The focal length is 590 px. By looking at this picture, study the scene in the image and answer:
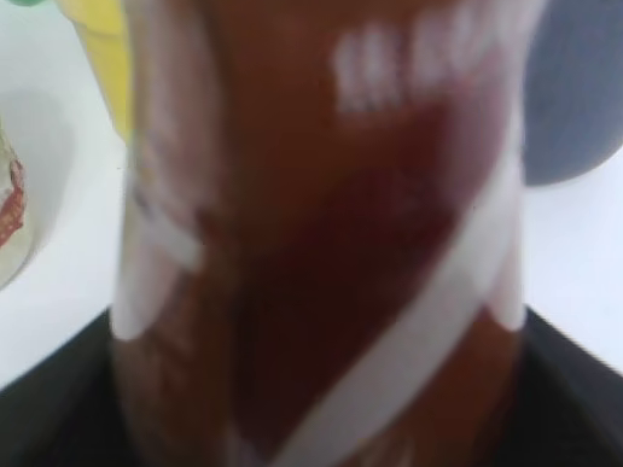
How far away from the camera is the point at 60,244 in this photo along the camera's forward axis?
0.590 feet

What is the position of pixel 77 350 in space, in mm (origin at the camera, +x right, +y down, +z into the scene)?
(-35, 18, 92)

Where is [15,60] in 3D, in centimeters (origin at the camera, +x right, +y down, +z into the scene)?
(-12.1, -7.1, 24.3)

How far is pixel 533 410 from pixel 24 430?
6.9 cm

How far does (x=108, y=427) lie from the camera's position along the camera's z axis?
9.2cm

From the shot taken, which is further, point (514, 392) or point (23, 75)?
point (23, 75)

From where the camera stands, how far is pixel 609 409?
7.5 centimetres

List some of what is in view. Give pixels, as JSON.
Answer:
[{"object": "bottle", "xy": [319, 176]}]

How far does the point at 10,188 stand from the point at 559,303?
0.15 meters

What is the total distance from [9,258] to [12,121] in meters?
0.08

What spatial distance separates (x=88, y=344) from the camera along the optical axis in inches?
3.71

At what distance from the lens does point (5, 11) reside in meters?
0.27

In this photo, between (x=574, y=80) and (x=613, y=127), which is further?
(x=613, y=127)

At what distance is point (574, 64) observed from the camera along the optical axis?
0.16 metres

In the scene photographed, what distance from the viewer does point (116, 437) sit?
95 millimetres

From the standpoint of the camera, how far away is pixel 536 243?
182mm

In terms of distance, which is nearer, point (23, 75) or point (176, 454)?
point (176, 454)

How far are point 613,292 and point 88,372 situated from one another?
145 mm
